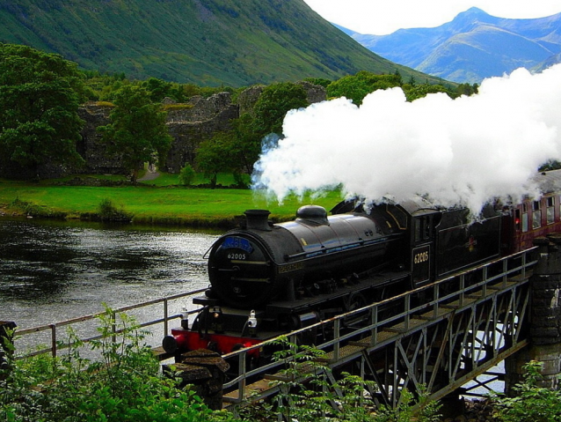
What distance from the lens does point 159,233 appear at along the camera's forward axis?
5685 cm

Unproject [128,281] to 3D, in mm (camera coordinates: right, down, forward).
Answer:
(-8057, 3723, 40431)

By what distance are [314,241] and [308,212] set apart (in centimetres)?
112

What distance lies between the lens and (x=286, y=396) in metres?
12.6

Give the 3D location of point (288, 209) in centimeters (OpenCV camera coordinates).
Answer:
(65, -15, 5994)

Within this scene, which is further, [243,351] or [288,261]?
[288,261]

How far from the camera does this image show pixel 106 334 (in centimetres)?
983

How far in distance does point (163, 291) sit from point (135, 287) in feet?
6.21

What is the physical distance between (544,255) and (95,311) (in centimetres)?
1961

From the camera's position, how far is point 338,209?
21723mm

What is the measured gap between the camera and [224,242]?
1721 centimetres

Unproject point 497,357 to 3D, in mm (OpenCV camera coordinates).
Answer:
(6490, 4359, 23259)

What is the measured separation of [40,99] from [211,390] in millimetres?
67372

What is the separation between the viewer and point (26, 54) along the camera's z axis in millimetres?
78038

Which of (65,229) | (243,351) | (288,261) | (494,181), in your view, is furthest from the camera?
(65,229)

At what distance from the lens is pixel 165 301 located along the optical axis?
19.3 meters

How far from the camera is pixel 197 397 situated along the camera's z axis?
32.2 feet

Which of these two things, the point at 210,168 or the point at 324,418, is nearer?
the point at 324,418

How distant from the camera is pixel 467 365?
904 inches

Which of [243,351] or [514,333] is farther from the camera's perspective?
[514,333]

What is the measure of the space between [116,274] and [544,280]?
2436cm

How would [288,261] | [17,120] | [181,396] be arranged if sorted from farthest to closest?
[17,120], [288,261], [181,396]

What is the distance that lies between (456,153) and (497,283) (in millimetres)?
4604
